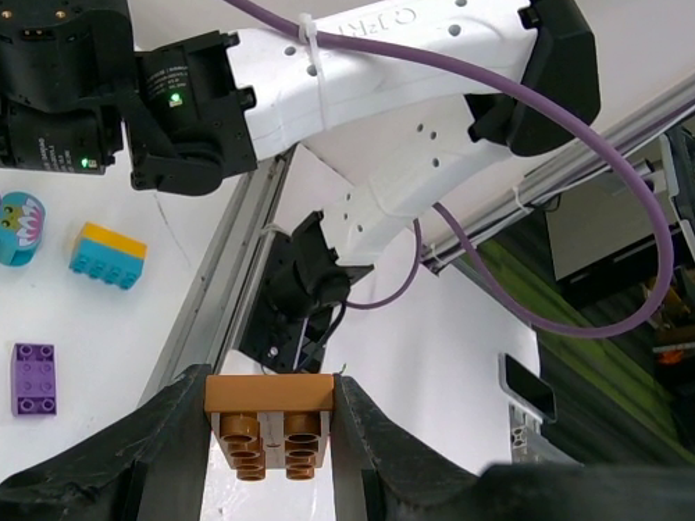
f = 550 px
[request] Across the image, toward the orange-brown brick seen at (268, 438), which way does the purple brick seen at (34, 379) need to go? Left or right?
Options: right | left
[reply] right
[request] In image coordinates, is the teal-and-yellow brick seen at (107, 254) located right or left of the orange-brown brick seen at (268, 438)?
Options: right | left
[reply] left
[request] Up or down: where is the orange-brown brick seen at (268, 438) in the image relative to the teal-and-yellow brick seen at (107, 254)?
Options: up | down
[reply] down
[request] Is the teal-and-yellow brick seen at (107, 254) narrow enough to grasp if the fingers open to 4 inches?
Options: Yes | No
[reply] Yes
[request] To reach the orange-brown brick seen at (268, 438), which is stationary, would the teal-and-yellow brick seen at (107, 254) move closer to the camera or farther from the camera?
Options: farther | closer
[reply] closer
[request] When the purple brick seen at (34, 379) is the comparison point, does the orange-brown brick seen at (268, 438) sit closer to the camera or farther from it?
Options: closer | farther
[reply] closer
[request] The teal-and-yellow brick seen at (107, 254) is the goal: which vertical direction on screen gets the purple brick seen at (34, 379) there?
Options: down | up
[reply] up
